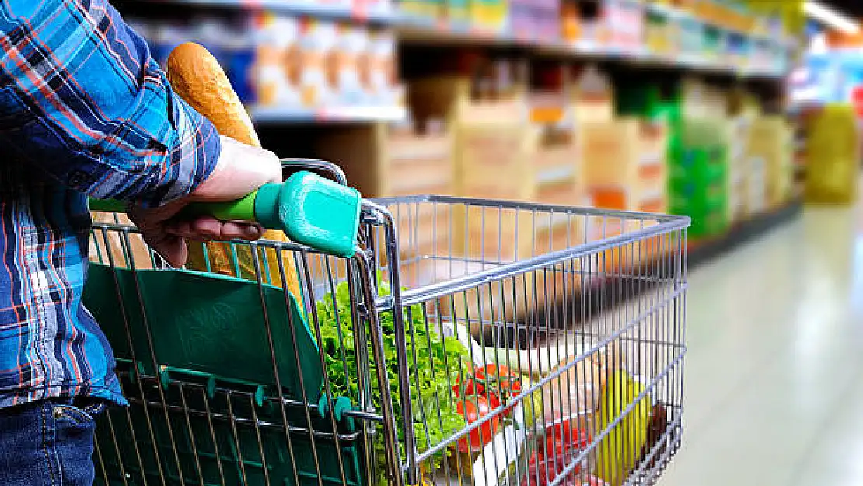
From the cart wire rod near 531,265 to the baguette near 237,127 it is 0.47 m.
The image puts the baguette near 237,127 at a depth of 1.87 m.
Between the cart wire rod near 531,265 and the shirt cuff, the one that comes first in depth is the shirt cuff.
